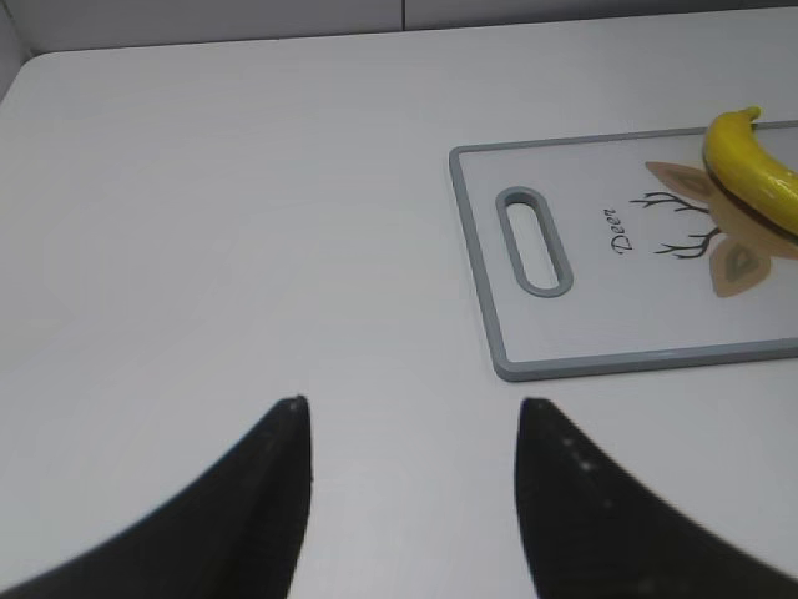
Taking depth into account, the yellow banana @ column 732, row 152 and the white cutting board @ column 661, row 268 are 11.8 centimetres apart.
